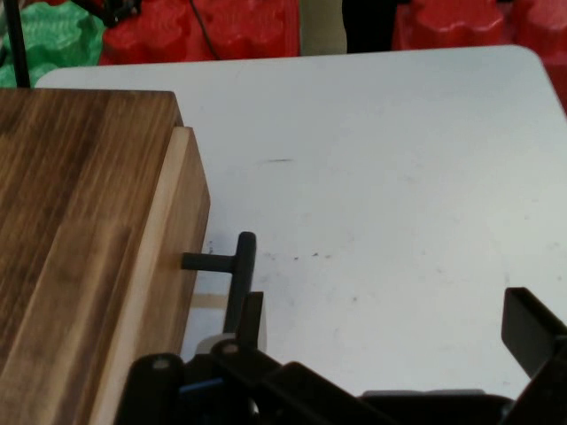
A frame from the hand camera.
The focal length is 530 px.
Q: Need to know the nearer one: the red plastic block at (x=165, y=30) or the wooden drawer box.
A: The wooden drawer box is closer.
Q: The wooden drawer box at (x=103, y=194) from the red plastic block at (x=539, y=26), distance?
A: Around 738 millimeters, point to point.
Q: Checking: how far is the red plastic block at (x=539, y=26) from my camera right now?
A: Depth: 823 millimeters.
